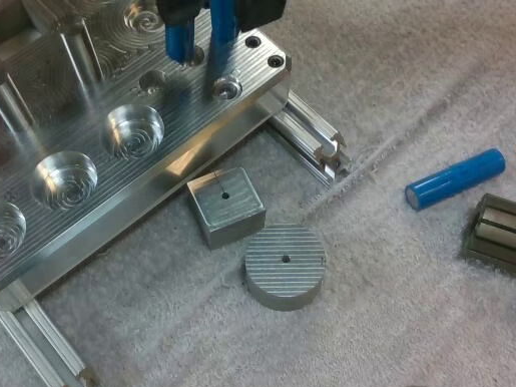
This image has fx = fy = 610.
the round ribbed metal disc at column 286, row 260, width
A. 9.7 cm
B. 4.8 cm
B
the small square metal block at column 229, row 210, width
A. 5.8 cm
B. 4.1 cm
B
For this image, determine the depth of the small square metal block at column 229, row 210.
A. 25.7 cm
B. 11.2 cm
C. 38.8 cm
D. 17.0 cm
C
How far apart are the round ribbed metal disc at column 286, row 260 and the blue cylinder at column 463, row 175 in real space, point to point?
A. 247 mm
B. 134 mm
B
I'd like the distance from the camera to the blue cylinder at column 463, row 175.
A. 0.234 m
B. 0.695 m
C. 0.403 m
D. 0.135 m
C
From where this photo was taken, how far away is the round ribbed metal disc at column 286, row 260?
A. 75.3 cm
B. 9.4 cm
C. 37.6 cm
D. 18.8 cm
C
